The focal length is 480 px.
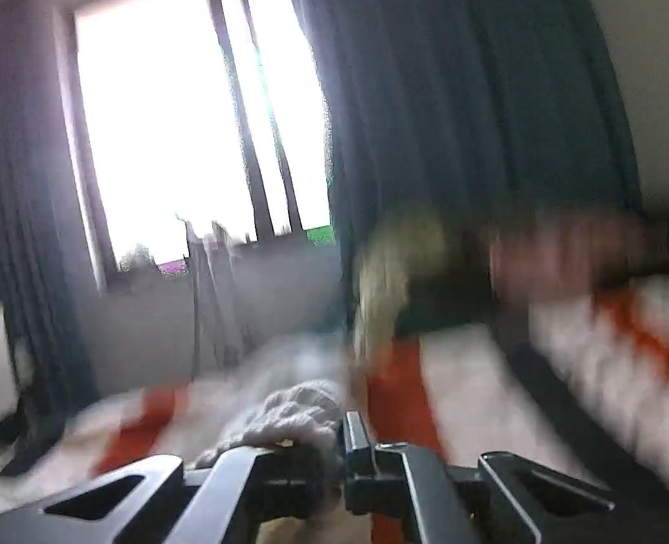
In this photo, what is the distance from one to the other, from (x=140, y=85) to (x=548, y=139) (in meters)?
1.808

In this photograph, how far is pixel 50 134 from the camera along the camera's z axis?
1.814 metres

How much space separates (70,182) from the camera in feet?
6.113

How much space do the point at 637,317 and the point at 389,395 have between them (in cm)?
44.2

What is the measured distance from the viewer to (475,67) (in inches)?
70.47

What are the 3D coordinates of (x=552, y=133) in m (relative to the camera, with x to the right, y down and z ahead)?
(0.905, -0.594, 1.818)

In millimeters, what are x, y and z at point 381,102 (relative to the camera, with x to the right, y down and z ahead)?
(181, -657, 1779)

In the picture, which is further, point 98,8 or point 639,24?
point 98,8

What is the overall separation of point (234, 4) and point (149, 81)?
0.527 meters

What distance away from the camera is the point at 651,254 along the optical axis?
1270 millimetres

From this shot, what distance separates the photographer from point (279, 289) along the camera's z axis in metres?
1.881

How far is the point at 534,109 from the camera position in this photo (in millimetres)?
1810

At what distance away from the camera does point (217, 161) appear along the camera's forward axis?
2.022 m

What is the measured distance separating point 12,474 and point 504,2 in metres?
2.277

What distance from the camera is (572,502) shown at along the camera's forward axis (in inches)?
2.78

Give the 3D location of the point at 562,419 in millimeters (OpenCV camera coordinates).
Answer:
(272, 170, 507)

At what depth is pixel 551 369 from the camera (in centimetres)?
63.6

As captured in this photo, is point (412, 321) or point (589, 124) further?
point (589, 124)

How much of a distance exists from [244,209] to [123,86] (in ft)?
2.793

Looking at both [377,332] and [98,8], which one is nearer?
[377,332]

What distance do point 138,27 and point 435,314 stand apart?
189.0 centimetres
